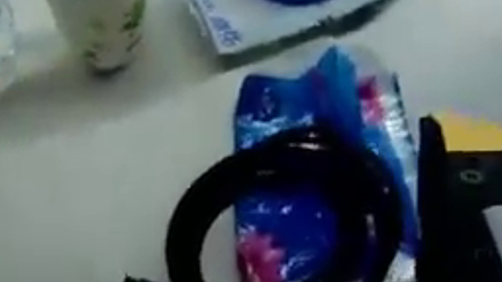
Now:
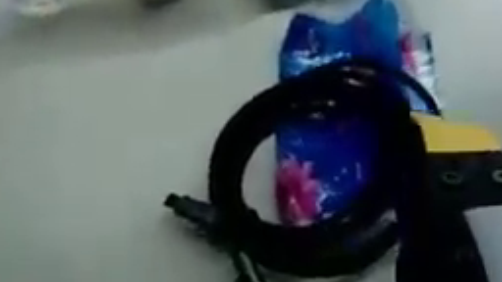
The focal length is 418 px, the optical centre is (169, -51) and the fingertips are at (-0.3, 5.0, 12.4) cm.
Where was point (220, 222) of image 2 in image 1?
out of view
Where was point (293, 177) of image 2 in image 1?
[253, 249]
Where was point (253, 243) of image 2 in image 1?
out of view
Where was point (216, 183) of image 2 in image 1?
[172, 263]
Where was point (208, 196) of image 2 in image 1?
[167, 277]
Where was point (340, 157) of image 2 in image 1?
[301, 227]
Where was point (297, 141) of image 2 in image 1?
[256, 210]
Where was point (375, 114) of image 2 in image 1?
[332, 181]
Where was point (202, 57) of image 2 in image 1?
[155, 125]
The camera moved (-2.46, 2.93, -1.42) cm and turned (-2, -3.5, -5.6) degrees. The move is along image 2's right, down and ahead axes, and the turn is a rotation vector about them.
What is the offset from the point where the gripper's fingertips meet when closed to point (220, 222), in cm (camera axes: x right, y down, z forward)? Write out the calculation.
Same point in image 1: out of view, so can't triangulate
Depth by eye ≈ 14.8 cm
Right of the camera ≈ 2.2 cm
Down from the camera ≈ 11.5 cm
From the fingertips = (right, down, depth) - fingertips = (2.2, 11.5, 14.8) - (-0.3, 5.0, 12.4) = (2.5, 6.5, 2.4) cm
Would the fingertips close on that exact spot? no
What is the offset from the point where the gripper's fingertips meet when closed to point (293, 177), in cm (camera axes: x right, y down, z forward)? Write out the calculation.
Same point in image 1: (253, 249)
Lens distortion: too large to triangulate
Depth by eye ≈ 17.3 cm
Right of the camera ≈ 5.9 cm
Down from the camera ≈ 11.0 cm
From the fingertips = (right, down, depth) - fingertips = (5.9, 11.0, 17.3) - (-0.3, 5.0, 12.4) = (6.2, 6.0, 4.9) cm
Would the fingertips close on that exact spot? no
